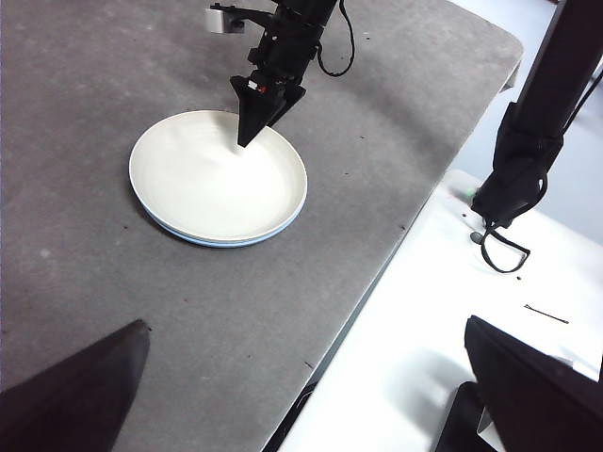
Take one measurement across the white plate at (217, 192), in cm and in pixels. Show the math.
Actual size ≈ 20.2 cm
Opposite edges: (135, 146), (297, 211)
Size in the image = √((297 - 135)² + (211 - 146)²) = 175 px
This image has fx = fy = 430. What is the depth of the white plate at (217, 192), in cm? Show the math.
Depth = focal length × actual size / size in the image = 430 × 20.2 / 175 = 49.6 cm
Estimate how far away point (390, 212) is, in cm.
56.3
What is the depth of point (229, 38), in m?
0.71
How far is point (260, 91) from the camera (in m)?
0.50
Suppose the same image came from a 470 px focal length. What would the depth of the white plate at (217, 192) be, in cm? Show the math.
Depth = focal length × actual size / size in the image = 470 × 20.2 / 175 = 54.3 cm
